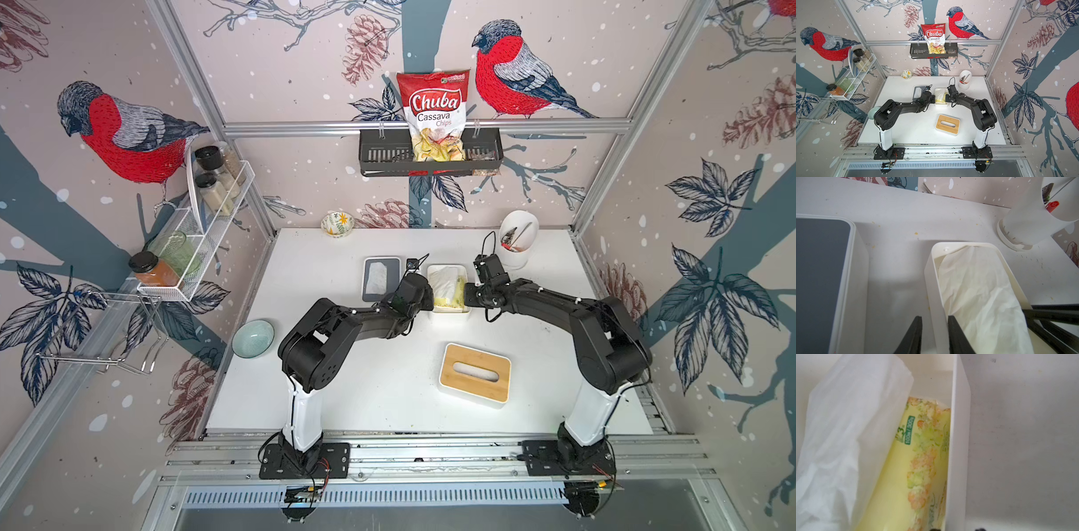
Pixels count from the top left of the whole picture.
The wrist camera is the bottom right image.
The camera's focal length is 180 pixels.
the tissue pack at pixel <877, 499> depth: 10.4 centimetres
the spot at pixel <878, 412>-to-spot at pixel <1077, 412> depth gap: 2.2 centimetres
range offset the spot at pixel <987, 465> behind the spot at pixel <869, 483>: 4.0 centimetres
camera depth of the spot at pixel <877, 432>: 9.9 centimetres
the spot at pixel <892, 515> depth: 10.0 centimetres
